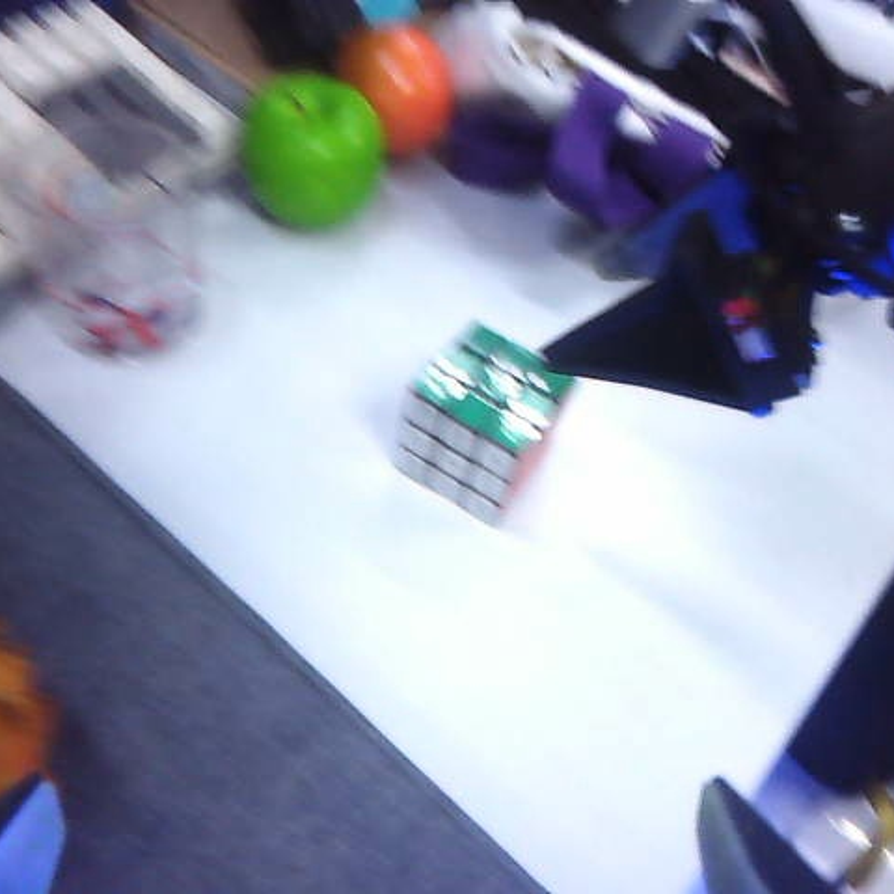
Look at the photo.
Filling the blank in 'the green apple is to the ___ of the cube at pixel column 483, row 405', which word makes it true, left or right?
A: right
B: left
B

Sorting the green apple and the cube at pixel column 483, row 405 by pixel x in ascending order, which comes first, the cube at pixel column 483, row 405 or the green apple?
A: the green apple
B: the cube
A

